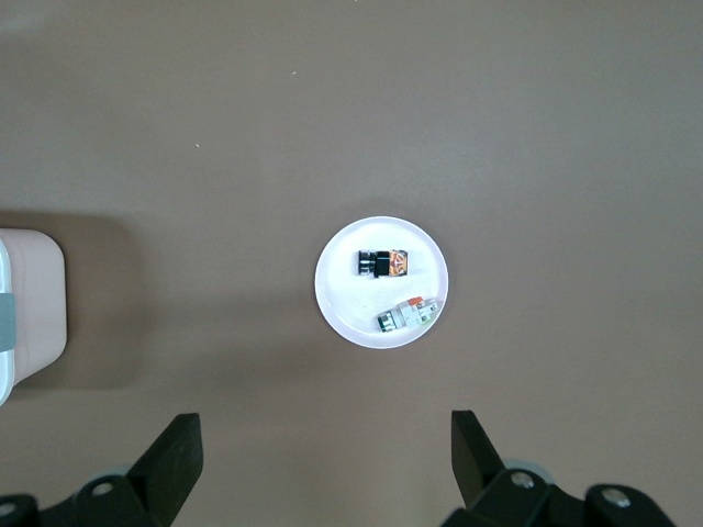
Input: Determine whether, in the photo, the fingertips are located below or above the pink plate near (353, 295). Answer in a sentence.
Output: The fingertips appear below the pink plate near (353, 295) in the photo.
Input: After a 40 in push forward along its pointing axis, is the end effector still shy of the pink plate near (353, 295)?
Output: no
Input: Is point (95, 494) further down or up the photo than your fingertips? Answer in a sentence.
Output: Point (95, 494) is further down in the photo.
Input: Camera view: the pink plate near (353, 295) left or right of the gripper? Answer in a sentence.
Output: Relative to the end effector, the pink plate near (353, 295) falls on the right.
